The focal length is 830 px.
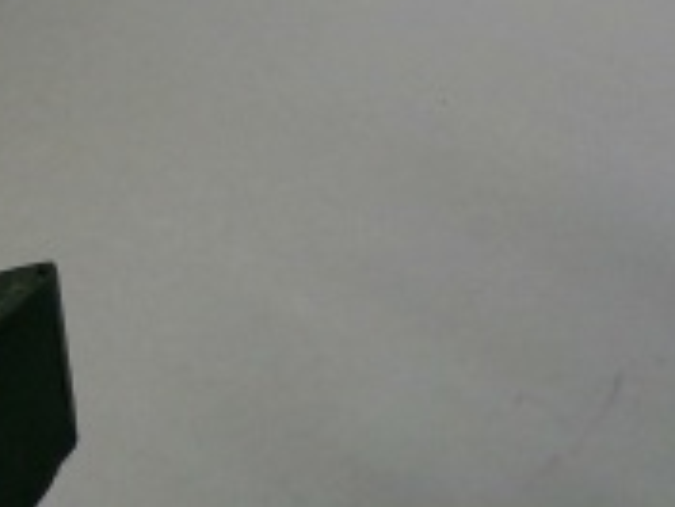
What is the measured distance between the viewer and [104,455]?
141 millimetres

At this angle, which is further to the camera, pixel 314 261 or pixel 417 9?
pixel 417 9

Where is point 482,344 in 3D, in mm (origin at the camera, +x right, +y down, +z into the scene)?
(26, 16, 148)

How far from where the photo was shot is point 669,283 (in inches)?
5.99

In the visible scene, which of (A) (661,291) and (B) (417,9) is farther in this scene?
(B) (417,9)

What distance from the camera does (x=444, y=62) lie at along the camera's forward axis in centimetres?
20.0

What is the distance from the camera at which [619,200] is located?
6.56 inches

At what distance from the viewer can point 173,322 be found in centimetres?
15.8

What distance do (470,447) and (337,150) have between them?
0.076 m

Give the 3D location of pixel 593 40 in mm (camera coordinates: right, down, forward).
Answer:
(63, -53, 201)

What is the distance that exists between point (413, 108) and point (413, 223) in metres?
0.035

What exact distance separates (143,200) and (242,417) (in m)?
0.059

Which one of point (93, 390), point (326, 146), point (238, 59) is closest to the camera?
point (93, 390)

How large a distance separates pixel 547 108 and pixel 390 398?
0.270 ft

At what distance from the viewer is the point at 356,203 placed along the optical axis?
0.567ft

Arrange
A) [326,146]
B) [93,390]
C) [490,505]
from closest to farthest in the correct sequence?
[490,505], [93,390], [326,146]

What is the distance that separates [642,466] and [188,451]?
0.242 feet

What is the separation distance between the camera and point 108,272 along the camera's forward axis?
167mm

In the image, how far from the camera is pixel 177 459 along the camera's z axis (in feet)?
0.457

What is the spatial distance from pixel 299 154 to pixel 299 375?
0.186ft

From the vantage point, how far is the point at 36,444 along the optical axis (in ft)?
0.278

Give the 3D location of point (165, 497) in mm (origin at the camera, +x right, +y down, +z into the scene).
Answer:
(-27, 39, 135)
